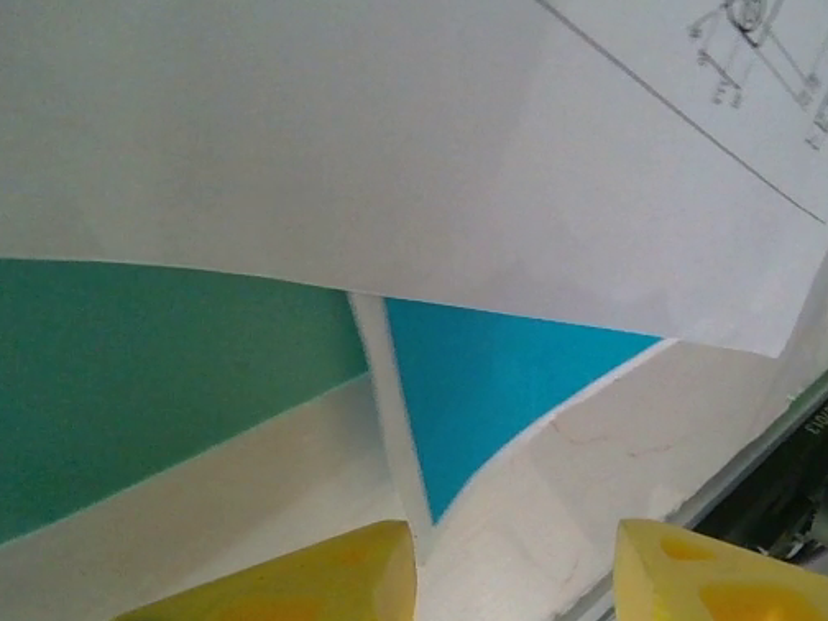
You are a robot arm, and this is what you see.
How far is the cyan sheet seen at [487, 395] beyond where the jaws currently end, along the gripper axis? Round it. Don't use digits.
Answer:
Three centimetres
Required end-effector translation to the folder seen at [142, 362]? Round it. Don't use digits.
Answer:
Left: four centimetres; up: three centimetres; back: zero centimetres
